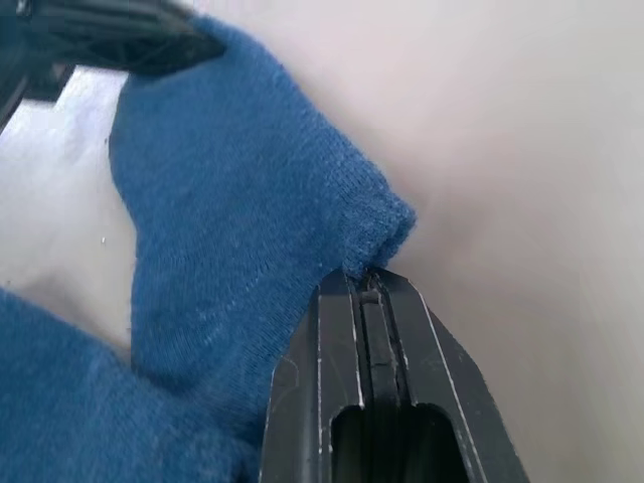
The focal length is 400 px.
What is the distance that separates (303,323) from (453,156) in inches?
2.41

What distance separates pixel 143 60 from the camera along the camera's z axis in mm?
163

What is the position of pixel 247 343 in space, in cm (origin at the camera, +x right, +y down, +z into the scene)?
(-1.7, 2.6, 10.0)

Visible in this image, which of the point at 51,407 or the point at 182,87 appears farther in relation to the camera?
the point at 182,87

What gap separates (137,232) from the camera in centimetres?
13.4

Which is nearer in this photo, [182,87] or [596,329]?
[596,329]

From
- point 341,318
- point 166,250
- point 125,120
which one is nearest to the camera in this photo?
point 341,318

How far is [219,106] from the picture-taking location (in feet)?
0.447

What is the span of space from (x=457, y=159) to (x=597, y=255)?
0.038 metres

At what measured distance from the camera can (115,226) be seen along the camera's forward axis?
14.9 cm

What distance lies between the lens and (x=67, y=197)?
0.177m

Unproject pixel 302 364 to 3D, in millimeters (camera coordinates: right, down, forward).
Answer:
(-2, 19, 62)

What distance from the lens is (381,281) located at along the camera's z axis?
80 millimetres

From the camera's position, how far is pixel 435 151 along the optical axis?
0.339ft

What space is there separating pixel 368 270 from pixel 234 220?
0.156 ft

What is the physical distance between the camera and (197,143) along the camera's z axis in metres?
0.136

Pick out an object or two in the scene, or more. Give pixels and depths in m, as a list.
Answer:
- fabric (231, 191): 0.121 m

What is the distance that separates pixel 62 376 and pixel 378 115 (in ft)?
0.386
